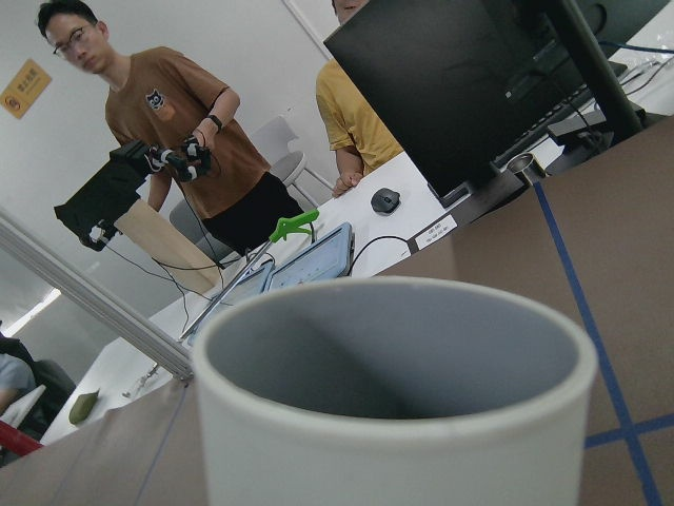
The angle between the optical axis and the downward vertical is 66°.
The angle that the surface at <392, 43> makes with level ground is 89°.
